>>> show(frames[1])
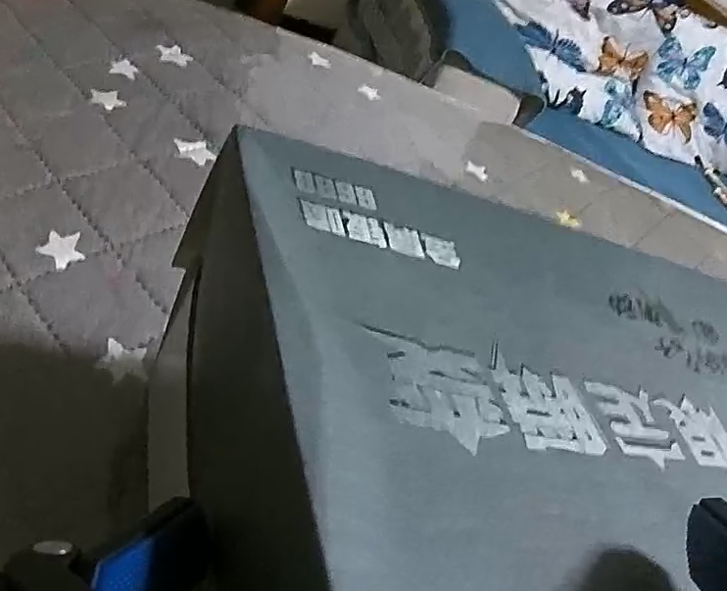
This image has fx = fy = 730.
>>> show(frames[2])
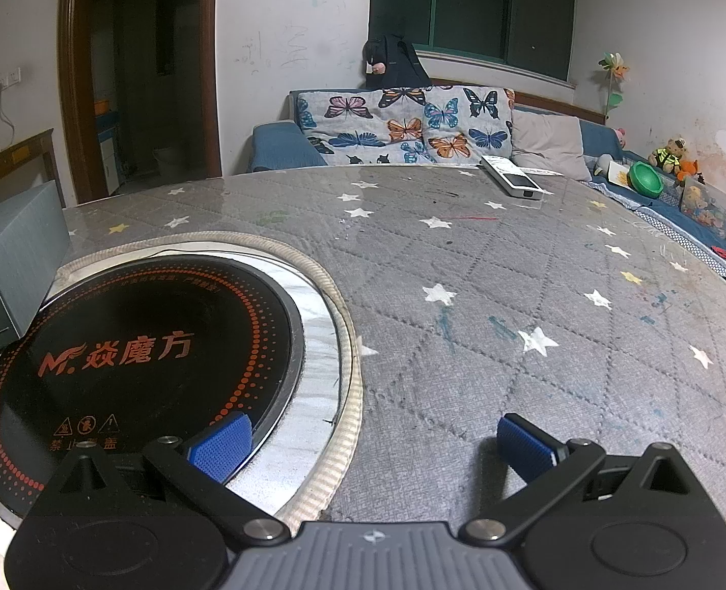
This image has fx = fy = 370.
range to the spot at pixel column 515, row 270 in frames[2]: 0.9ft.
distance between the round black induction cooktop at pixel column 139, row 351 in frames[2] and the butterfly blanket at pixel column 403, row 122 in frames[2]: 5.7ft.
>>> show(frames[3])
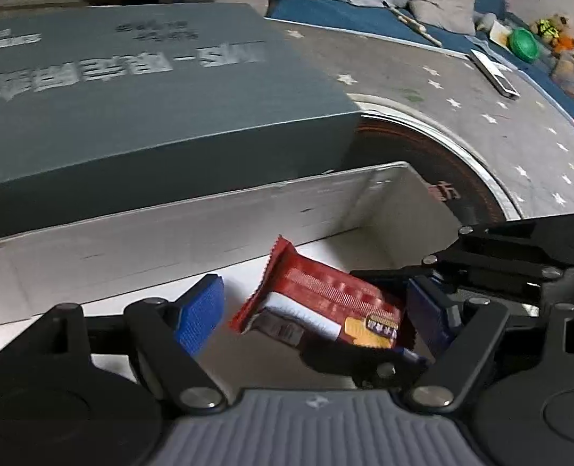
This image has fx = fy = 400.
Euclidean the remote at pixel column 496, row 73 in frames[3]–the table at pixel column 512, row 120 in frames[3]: 0.6ft.
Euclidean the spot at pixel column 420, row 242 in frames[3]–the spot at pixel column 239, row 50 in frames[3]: 0.6ft.
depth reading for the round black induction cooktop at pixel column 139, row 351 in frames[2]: 0.6ft.
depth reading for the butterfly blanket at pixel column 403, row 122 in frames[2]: 5.5ft.
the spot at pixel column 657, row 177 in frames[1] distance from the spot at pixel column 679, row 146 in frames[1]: 0.9ft.
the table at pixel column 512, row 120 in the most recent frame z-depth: 1.8ft.
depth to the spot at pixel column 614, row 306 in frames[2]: 0.8ft.
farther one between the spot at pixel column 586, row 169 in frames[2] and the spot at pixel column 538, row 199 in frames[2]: The spot at pixel column 586, row 169 in frames[2].
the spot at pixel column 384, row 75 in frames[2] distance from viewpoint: 5.4ft.
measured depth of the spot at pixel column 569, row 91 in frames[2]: 8.6ft.
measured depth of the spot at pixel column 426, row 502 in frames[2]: 0.4ft.
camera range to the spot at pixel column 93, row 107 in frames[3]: 0.7ft.
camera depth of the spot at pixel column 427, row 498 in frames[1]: 0.4ft.
